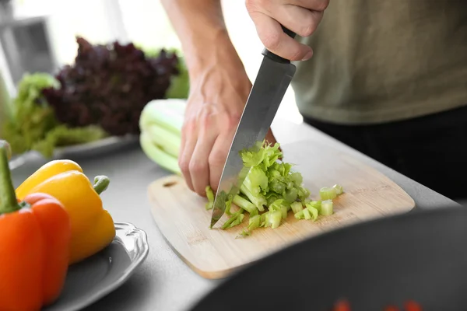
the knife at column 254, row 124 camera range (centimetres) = 95.8
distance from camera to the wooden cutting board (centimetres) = 90.4
